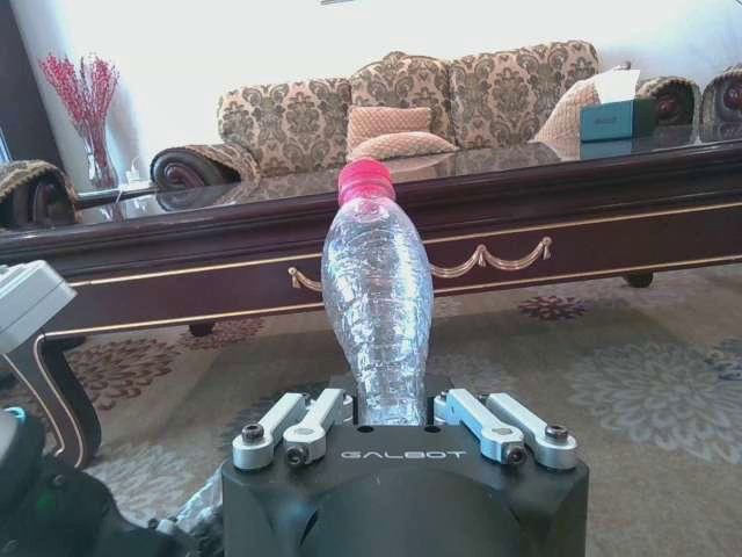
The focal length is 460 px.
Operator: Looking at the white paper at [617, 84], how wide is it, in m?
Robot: About 0.095 meters, judging by the image.
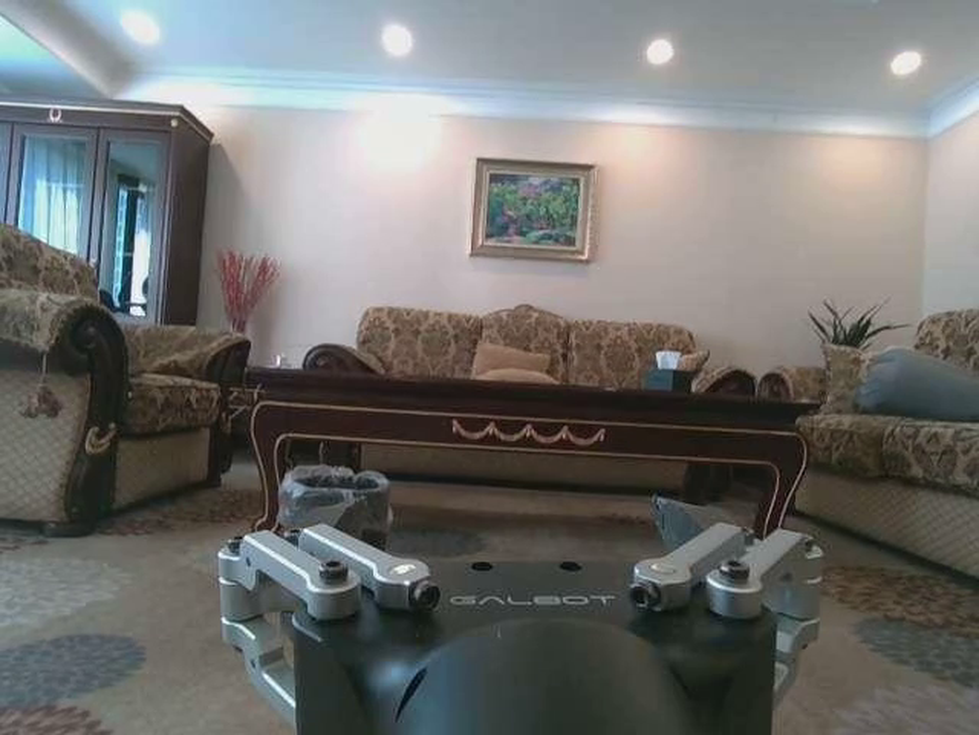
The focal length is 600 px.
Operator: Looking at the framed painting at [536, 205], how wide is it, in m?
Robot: About 0.795 meters, judging by the image.
